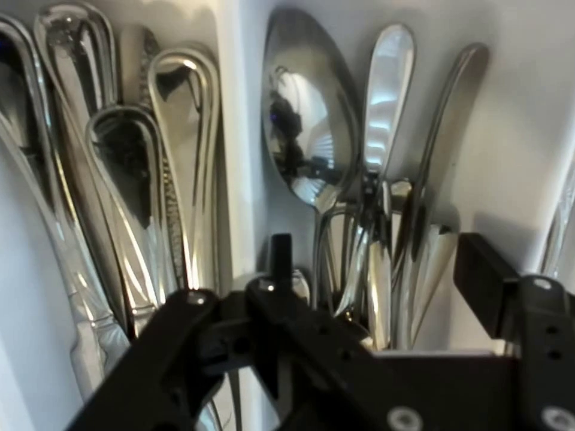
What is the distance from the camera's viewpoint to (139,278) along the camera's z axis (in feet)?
0.542

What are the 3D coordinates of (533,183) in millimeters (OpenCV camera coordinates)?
(76, -10, 134)

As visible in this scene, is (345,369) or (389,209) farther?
(389,209)

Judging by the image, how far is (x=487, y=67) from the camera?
0.460ft

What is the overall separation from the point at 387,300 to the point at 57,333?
13.4 cm

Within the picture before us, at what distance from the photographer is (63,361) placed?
0.187 m

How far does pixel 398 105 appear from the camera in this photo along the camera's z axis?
5.70 inches

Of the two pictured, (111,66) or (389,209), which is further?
(389,209)

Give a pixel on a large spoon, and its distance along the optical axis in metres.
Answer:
(309, 114), 0.144 metres

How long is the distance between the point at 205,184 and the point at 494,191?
9.8 centimetres

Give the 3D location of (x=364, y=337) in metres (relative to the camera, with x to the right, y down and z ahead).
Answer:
(0.033, 0.052, 0.187)

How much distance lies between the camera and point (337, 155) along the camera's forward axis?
151mm

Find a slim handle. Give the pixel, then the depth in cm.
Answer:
(390, 89), 14.3 cm

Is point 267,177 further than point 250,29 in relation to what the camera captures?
Yes

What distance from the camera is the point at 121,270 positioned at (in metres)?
0.165

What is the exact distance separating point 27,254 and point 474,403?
15.5 centimetres

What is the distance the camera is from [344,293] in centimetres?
17.4

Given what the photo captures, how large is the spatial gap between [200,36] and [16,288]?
0.360ft

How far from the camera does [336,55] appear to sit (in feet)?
0.462

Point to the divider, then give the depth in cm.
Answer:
(240, 150), 13.2 cm
